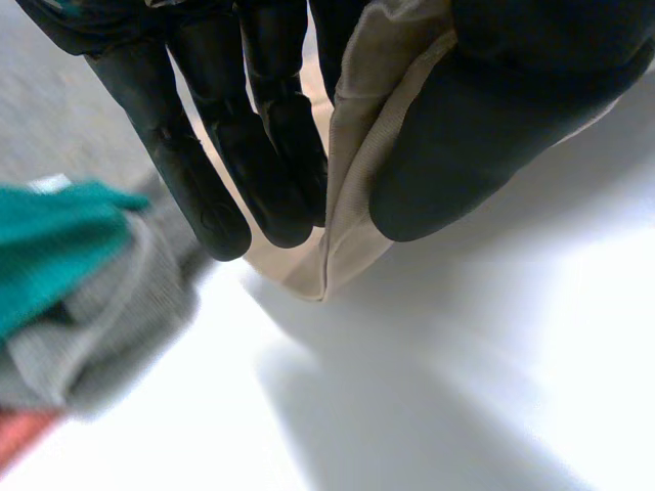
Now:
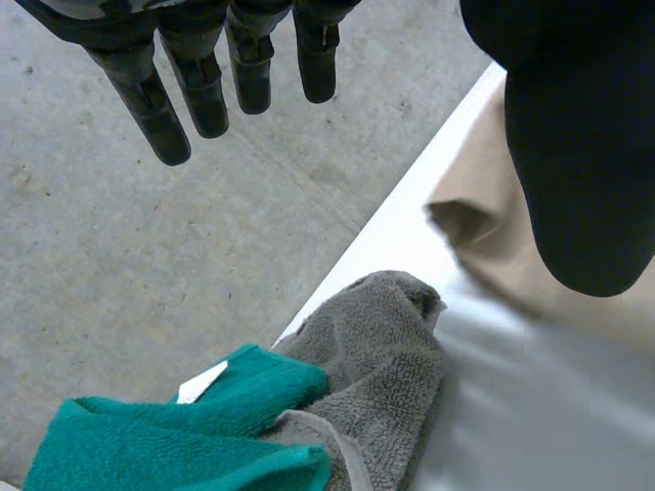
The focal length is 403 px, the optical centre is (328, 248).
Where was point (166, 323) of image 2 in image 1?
[9, 160]
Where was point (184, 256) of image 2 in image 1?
[41, 98]
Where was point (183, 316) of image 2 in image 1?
[31, 158]
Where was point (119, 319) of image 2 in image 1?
out of view
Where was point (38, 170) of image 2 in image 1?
out of view
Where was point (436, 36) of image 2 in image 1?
out of view
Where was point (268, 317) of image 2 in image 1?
[123, 182]
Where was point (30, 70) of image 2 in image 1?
out of view
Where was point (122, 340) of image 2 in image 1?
out of view
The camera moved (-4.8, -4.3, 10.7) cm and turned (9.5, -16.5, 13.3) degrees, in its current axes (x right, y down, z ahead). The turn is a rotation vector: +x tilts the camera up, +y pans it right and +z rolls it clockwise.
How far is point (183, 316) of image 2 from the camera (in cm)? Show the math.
Match in image 1: (31, 158)
Lens distortion: small
Corrected for the turn = (31, 158) rotated by (-9.5, 16.5, -13.3) degrees = (180, 281)
Shift in y = 281 - 316 = -35 px
Pixels from centre = 281 - 248 = 33 px
Depth = (focal length × move down - pixels from centre × move ahead) / shift = (403 × (-4.3) - 33 × 10.7) / (-35) = (-1732.9 - 353.1) / (-35) = -2086 / (-35) = 59.6 cm
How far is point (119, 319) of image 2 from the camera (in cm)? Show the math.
Match in image 1: out of view, so can't triangulate
Estimated depth ≈ 56.0 cm
